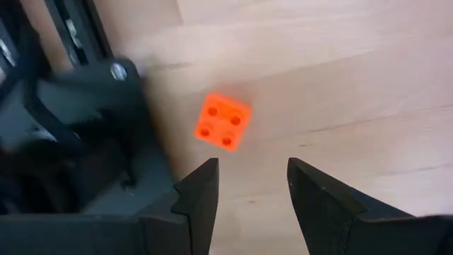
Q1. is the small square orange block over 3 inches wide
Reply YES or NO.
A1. NO.

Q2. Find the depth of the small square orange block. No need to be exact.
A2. 7 inches.

